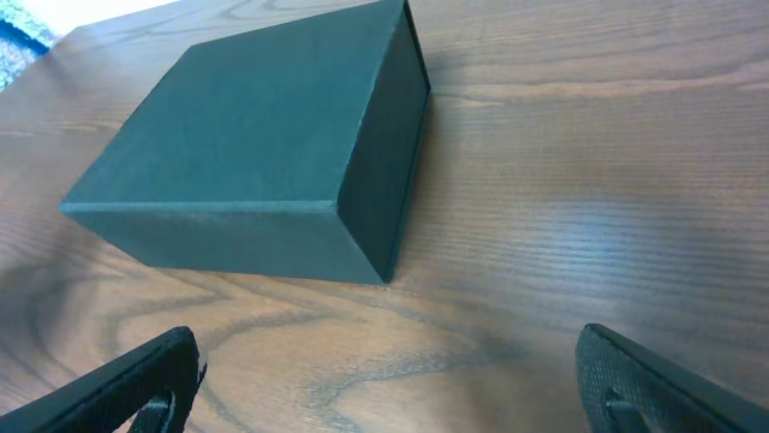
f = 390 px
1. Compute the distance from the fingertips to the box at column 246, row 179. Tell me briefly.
Distance from the fingertips to the box: 5.4 in.
